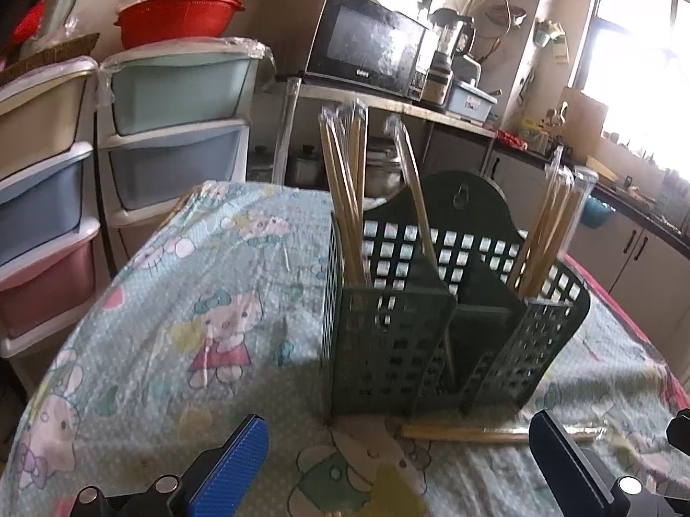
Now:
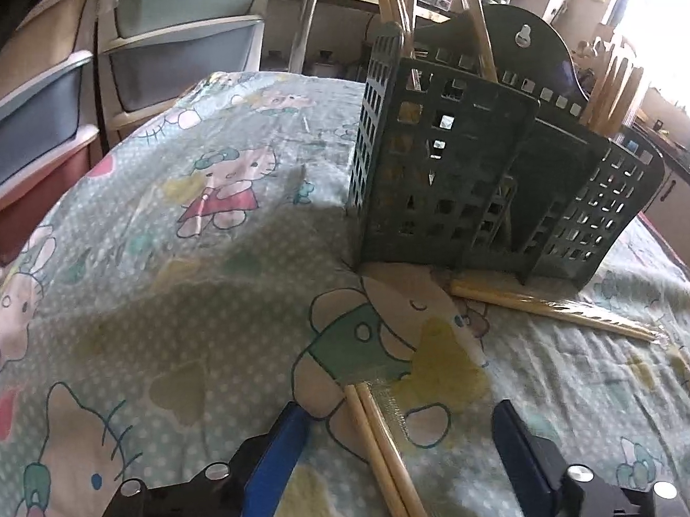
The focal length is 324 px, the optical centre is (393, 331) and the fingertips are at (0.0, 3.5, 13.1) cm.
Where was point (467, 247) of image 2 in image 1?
[414, 398]
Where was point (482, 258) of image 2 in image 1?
[430, 400]
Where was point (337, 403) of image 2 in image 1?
out of view
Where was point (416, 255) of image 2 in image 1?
[375, 406]
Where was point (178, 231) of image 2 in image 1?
[190, 381]
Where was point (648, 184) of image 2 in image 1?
[576, 316]
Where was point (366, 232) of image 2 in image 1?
[333, 396]
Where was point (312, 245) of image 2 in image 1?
[294, 406]
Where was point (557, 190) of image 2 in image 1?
[486, 346]
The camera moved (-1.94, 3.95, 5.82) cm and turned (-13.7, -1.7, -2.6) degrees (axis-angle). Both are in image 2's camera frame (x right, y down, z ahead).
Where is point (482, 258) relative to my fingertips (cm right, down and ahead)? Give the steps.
In image 1: (430, 400)
Lens distortion: too large to triangulate
Depth by eye ≈ 17.9 cm
Right of the camera ≈ 5.2 cm
Down from the camera ≈ -4.3 cm
Offset = (right, down, depth) - fingertips = (5.2, -4.3, 17.9) - (0.0, 3.5, 13.1) = (5.2, -7.8, 4.8) cm
Is that point where the fingertips would close? no
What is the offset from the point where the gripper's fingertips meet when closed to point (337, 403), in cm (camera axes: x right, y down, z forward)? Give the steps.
In image 1: out of view, so can't triangulate
Depth by eye ≈ 11.8 cm
Right of the camera = (x - centre x) * depth / focal length = (337 - 393) * 11.8 / 324 = -2.0 cm
Down from the camera = (y - centre y) * depth / focal length = (403 - 331) * 11.8 / 324 = 2.6 cm
Offset = (right, down, depth) - fingertips = (-2.0, 2.6, 11.8) - (0.0, 3.5, 13.1) = (-2.0, -0.9, -1.3) cm
Is that point where the fingertips would close? maybe
